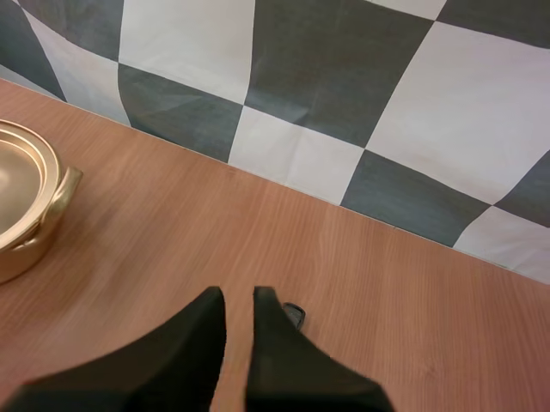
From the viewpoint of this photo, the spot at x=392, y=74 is 322 millimetres away.
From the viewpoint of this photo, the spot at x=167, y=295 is 318 millimetres away.
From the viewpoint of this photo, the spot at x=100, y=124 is 434 millimetres away.
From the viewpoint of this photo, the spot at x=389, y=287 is 374 millimetres away.
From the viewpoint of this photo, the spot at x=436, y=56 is 293 millimetres away.
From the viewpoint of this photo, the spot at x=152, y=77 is 402 millimetres away.
